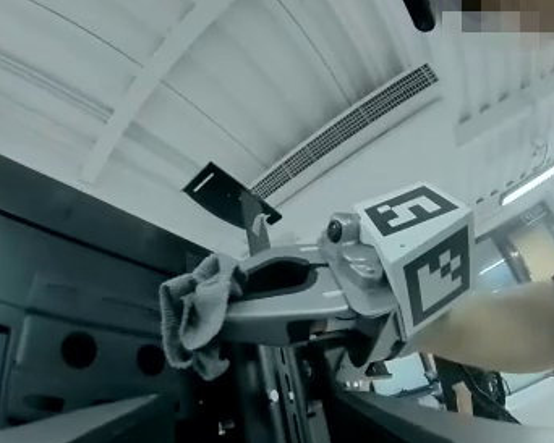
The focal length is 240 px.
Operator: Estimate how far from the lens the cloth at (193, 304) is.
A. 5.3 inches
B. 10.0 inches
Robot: A.
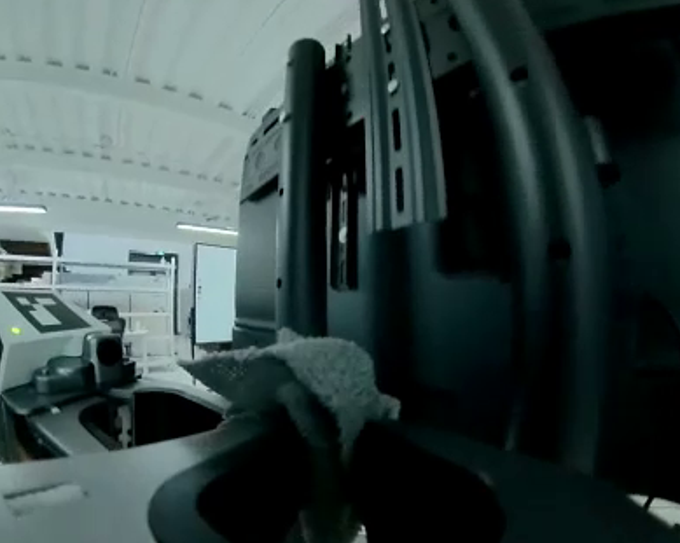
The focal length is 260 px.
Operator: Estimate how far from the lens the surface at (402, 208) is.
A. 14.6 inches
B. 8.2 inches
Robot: B.
